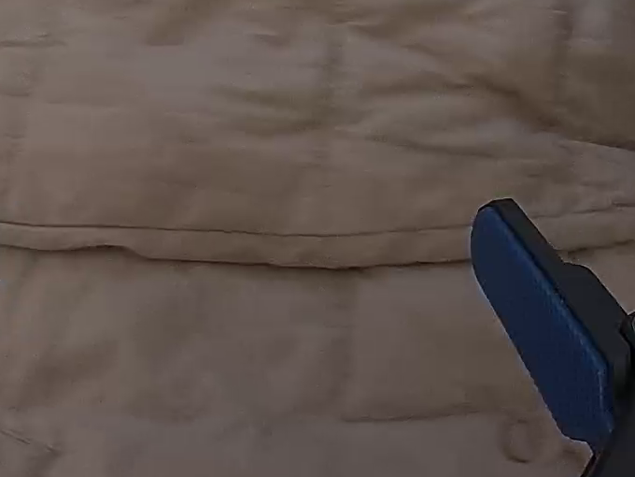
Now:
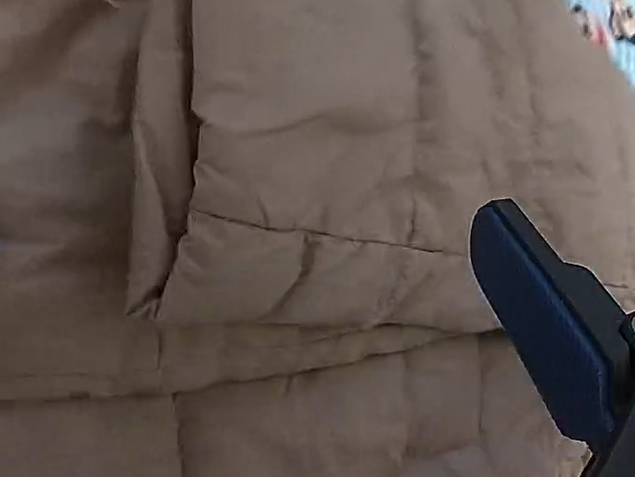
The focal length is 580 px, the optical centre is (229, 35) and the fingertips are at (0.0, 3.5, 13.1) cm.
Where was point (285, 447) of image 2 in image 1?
[447, 336]
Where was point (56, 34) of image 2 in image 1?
out of view
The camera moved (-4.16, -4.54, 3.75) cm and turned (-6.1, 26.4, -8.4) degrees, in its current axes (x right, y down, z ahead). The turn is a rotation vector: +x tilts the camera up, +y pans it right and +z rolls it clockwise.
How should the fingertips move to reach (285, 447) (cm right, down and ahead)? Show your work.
In image 1: (447, 336)
Lens distortion: too large to triangulate
Depth by eye ≈ 14.6 cm
Right of the camera ≈ 1.7 cm
Down from the camera ≈ 12.8 cm
Offset = (right, down, depth) − fingertips = (1.7, 12.8, 14.6) − (0.0, 3.5, 13.1) = (1.7, 9.3, 1.5) cm
Would closing now pinch that exact spot? no
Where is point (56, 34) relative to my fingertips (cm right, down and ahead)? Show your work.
In image 1: out of view, so can't triangulate
Depth by eye ≈ 13.9 cm
Right of the camera ≈ -4.3 cm
Down from the camera ≈ 0.0 cm
Offset = (right, down, depth) − fingertips = (-4.3, 0.0, 13.9) − (0.0, 3.5, 13.1) = (-4.3, -3.5, 0.8) cm
Would closing now pinch that exact spot? no
